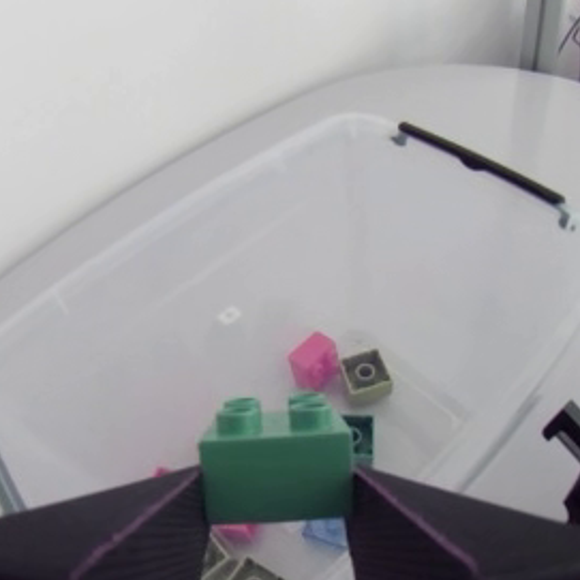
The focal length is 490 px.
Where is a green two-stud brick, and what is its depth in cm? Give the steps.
Position in the image: (279, 452)
Endpoints: (202, 464), (355, 452)
Size in pixels = √((355 − 202)² + (464 − 452)²) = 153 px
Real size ≈ 3.1 cm
Depth = focal length × real size / size in pixels = 490 × 3.1 / 153 = 9.9 cm
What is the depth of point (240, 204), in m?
0.258
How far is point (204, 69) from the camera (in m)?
0.547
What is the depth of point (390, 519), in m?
0.070
